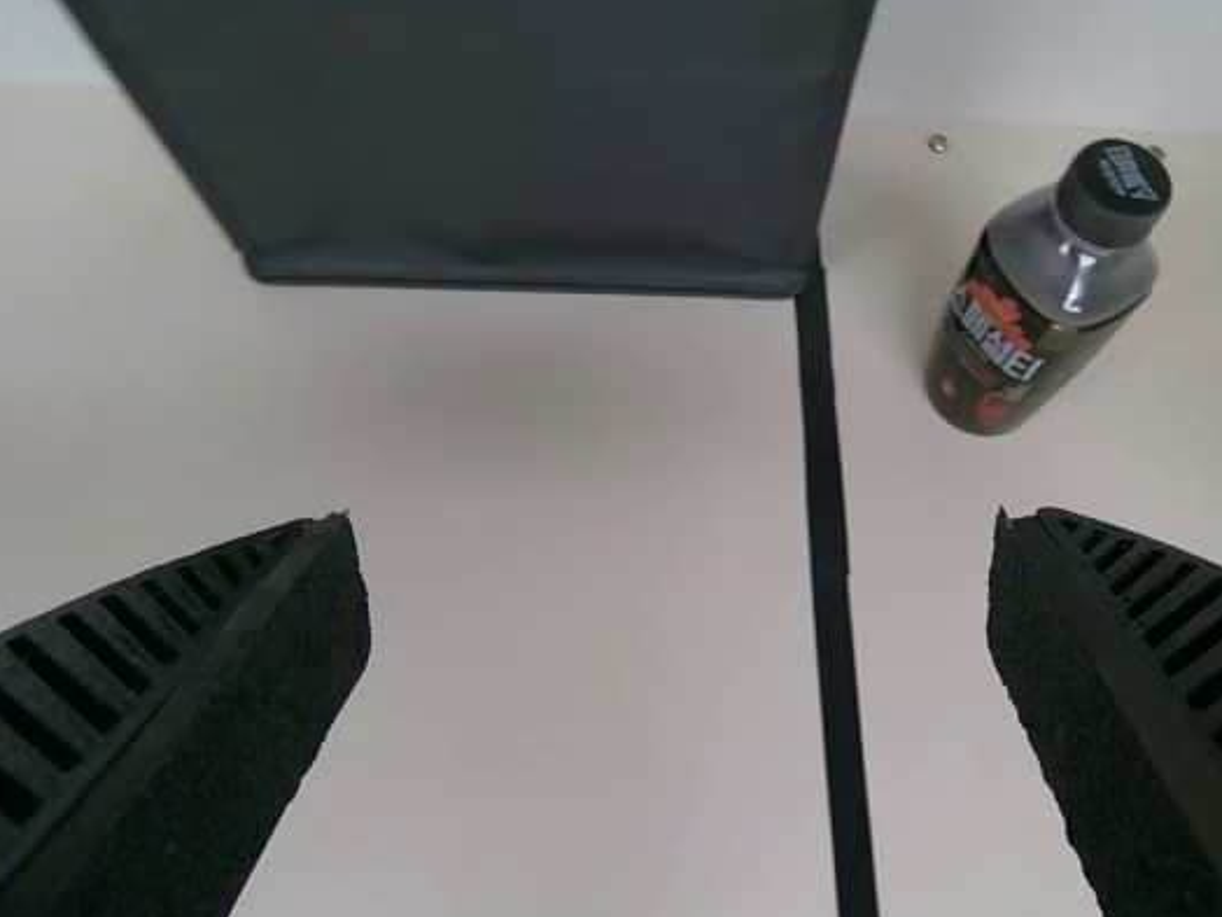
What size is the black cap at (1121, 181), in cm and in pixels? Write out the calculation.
Actual size ≈ 4.3 cm
Endpoints: (1083, 239), (1144, 148)
Size in pixels = √((1144 − 1083)² + (239 − 148)²) = 110 px
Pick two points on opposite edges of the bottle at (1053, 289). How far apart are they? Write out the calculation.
Actual size ≈ 6.9 cm
Endpoints: (989, 226), (1105, 341)
Size in pixels = √((1105 − 989)² + (341 − 226)²) = 163 px
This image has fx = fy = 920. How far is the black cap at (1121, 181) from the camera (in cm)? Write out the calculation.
Depth = focal length × actual size / size in pixels = 920 × 4.3 / 110 = 36.0 cm
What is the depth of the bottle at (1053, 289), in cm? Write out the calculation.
Depth = focal length × actual size / size in pixels = 920 × 6.9 / 163 = 38.9 cm
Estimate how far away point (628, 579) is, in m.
0.432
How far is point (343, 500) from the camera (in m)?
0.434
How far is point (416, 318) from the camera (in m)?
0.477
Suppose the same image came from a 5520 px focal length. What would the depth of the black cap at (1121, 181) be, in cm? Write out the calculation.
Depth = focal length × actual size / size in pixels = 5520 × 4.3 / 110 = 215.8 cm
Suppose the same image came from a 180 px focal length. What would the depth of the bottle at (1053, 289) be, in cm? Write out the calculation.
Depth = focal length × actual size / size in pixels = 180 × 6.9 / 163 = 7.6 cm
